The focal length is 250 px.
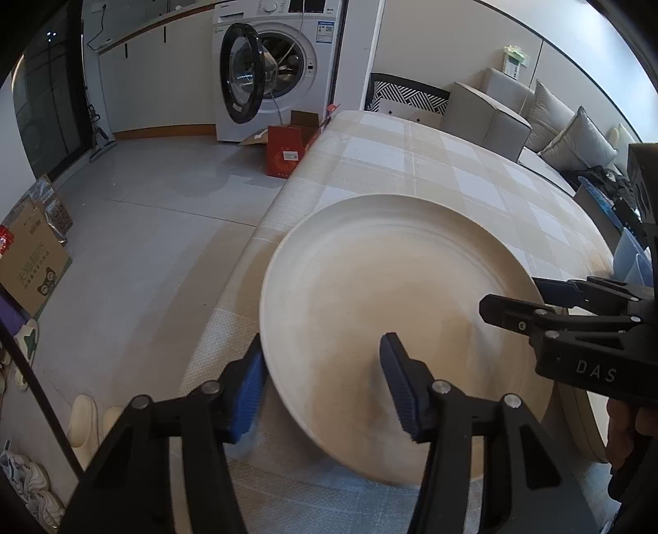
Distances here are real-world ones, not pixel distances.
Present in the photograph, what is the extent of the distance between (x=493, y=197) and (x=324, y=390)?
0.326 m

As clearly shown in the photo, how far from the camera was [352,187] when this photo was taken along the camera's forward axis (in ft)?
0.773

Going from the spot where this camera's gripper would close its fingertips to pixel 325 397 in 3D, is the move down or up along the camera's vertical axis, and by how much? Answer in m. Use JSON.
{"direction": "down", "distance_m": 0.026}

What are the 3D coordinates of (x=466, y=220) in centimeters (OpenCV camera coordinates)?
(11.6, -4.3, 18.4)

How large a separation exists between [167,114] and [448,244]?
1.827 metres

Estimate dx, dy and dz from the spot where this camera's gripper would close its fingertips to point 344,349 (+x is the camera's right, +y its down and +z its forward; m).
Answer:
(0.010, 0.007, 0.002)

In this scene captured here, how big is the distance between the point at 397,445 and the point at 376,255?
0.408ft

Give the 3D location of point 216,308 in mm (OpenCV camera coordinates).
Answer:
(-67, 22, 142)

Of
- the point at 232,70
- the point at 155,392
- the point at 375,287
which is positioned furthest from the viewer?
the point at 232,70

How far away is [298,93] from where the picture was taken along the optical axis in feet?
3.104

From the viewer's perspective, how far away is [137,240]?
0.736 meters

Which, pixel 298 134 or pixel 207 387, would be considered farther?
pixel 298 134

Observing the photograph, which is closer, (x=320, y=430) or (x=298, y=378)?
(x=320, y=430)

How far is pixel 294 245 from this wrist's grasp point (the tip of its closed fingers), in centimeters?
5.7

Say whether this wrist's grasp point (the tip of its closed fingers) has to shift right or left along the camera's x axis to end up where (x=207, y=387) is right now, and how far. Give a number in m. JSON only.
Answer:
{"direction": "left", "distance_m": 0.041}

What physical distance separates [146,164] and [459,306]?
5.217 feet

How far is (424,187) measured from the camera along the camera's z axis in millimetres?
257

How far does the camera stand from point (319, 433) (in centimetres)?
8.9

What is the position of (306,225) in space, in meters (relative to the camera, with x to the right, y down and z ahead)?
(-0.013, -0.030, 0.156)

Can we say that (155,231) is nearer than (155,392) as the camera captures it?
No

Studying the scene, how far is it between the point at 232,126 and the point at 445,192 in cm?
126.3

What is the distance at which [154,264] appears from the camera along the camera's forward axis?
2.256ft

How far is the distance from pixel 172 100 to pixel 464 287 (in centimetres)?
180.2

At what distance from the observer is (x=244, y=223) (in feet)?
2.731

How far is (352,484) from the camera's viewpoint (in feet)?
0.295

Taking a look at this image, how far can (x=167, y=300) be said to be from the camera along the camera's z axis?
62.1 centimetres

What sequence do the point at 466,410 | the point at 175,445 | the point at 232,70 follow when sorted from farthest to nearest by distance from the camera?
1. the point at 232,70
2. the point at 175,445
3. the point at 466,410
